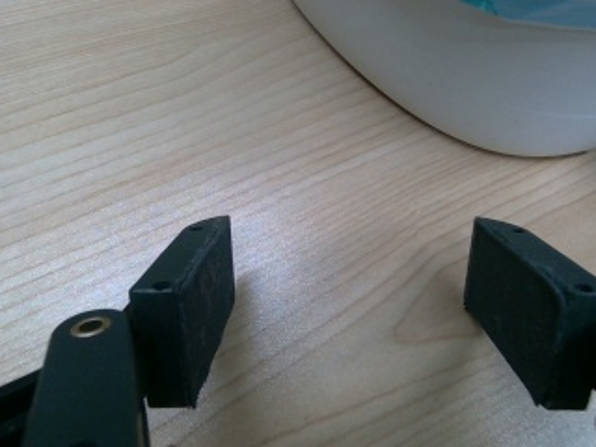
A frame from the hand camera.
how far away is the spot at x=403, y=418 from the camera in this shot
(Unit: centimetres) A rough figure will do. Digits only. 9
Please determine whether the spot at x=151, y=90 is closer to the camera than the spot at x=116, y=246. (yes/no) no
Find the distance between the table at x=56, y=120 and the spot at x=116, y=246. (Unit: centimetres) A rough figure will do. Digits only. 6
